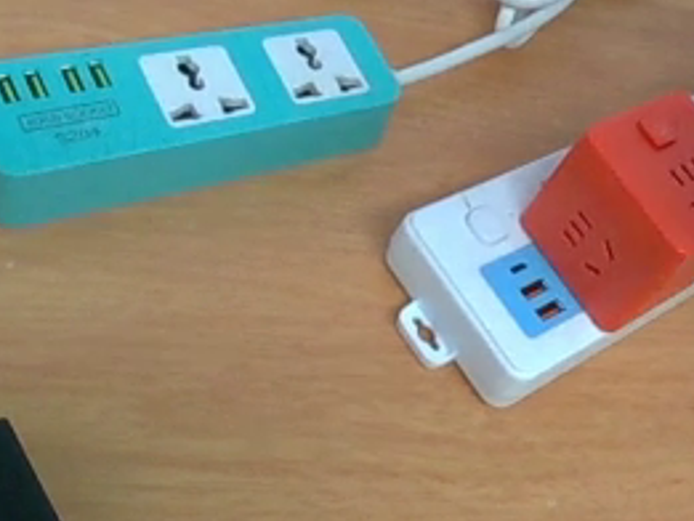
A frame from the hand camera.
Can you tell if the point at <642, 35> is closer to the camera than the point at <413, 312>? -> nope
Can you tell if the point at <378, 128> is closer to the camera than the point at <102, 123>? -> nope
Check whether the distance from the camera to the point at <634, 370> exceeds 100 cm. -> nope
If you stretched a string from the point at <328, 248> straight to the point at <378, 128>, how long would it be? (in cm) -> ~5.8 cm
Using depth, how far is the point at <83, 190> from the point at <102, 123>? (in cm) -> ~2.4 cm
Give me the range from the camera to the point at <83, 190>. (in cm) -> ~37.9 cm
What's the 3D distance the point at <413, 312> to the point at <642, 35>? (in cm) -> ~23.9 cm
